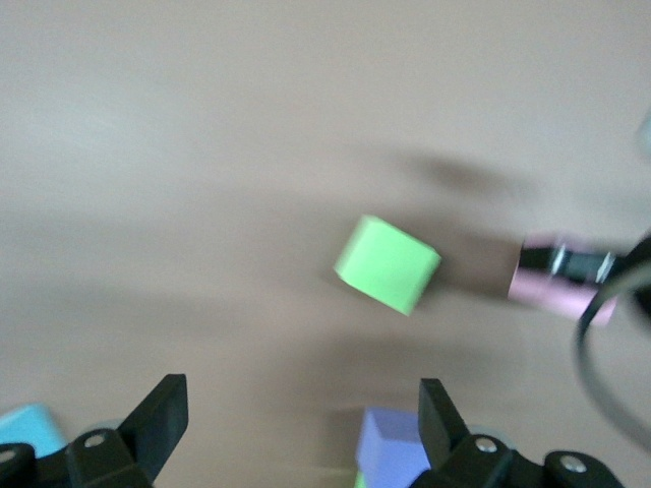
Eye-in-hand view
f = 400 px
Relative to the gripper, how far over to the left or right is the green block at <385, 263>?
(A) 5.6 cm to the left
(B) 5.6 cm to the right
B
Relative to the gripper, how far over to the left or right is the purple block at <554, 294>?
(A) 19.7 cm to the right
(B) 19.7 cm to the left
A
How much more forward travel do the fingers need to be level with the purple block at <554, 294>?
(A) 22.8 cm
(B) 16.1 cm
B
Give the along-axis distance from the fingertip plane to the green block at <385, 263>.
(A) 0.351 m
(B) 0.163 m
B
